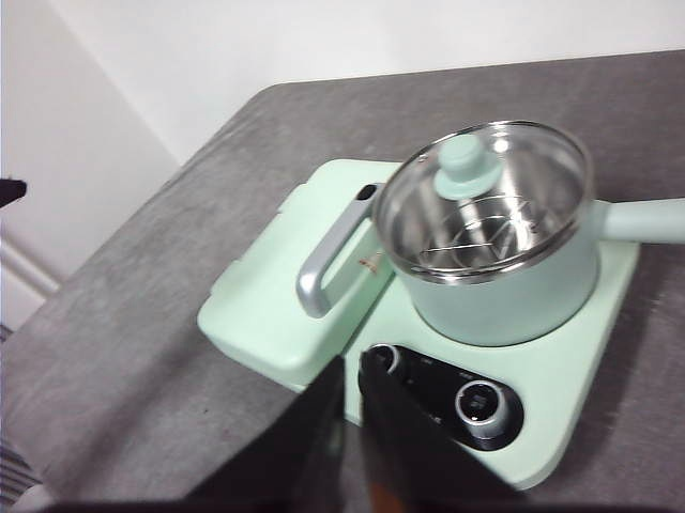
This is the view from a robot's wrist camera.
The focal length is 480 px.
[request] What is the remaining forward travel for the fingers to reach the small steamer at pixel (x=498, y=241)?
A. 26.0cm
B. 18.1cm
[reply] A. 26.0cm
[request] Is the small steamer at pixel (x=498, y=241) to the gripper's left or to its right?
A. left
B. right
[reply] B. right
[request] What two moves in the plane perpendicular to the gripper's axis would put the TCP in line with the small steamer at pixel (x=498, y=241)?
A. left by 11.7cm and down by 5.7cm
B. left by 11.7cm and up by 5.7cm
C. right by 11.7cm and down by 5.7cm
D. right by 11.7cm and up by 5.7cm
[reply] C. right by 11.7cm and down by 5.7cm
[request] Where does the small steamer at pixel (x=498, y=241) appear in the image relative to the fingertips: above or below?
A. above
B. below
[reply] A. above
